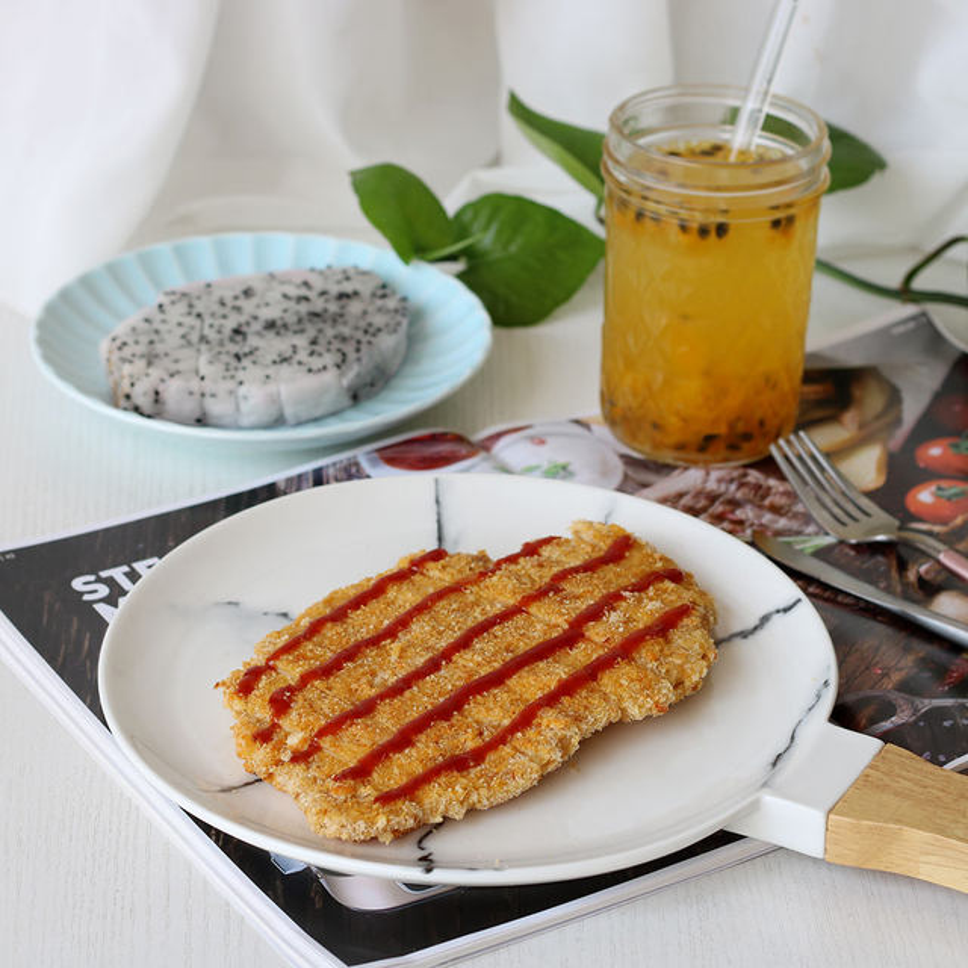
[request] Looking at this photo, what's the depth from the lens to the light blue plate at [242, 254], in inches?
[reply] 30.8
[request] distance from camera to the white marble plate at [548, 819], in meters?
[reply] 0.503
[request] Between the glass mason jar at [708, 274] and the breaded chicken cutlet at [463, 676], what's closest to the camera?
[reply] breaded chicken cutlet
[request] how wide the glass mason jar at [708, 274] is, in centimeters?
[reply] 6.7
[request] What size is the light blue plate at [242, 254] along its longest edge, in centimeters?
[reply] 16.8
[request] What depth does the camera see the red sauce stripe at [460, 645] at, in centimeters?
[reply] 53.3
